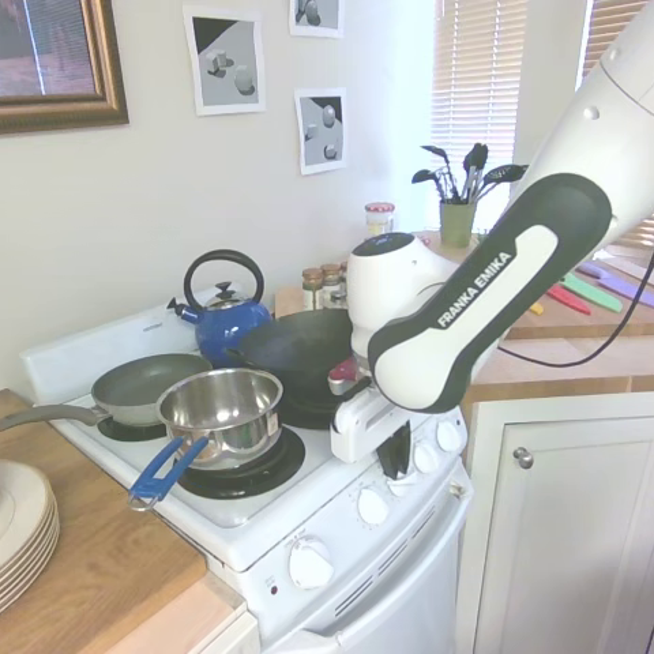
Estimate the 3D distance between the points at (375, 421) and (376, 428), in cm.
1.1
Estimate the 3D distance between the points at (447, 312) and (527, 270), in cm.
7.1
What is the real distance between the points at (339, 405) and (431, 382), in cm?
16.6
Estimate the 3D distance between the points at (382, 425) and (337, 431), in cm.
6.2
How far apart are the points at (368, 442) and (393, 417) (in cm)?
4.9
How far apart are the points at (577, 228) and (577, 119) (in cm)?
7.9
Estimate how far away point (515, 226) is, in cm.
39.1
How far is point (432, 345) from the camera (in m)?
0.461
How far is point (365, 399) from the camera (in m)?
0.632
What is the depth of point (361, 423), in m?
0.627
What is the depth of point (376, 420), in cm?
65.0
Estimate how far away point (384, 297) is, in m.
0.571
